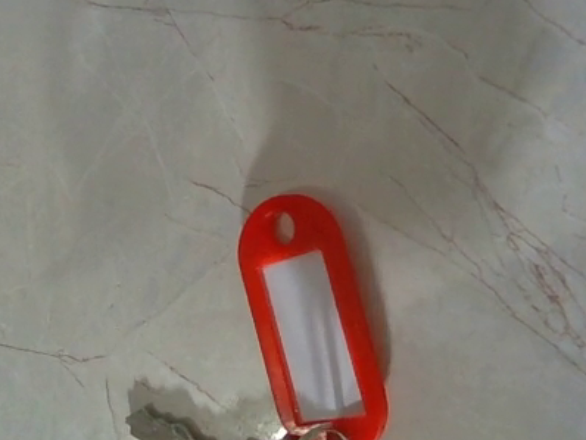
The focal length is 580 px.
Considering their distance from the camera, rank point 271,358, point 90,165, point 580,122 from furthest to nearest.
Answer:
point 90,165
point 271,358
point 580,122

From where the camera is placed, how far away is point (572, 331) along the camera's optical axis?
89mm

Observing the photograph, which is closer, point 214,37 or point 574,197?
point 574,197

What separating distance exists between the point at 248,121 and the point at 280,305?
0.118 ft

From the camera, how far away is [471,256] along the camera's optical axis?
0.095m

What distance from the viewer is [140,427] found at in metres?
0.123

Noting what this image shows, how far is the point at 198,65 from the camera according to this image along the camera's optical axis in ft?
0.387

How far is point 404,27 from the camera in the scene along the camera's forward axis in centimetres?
10.1

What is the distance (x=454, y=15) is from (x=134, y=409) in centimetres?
10.0

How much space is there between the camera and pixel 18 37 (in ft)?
0.458

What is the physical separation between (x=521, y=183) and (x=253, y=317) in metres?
0.053

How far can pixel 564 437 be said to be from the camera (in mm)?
89

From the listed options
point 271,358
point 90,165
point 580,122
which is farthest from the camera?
point 90,165

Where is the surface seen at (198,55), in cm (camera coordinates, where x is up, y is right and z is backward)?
(3.3, -1.9, -11.8)

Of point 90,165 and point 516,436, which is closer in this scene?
point 516,436

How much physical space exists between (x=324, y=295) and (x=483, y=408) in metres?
0.033

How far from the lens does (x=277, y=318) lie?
0.109 m

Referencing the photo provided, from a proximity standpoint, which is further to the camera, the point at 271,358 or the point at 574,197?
the point at 271,358

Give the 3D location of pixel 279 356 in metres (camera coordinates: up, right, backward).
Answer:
(-0.026, -0.003, -0.109)

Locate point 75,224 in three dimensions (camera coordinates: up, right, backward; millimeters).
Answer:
(-1, -50, -131)

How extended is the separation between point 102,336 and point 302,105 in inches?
2.67

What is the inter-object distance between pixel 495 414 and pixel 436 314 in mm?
19

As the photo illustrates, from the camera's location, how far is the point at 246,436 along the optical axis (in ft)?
0.366
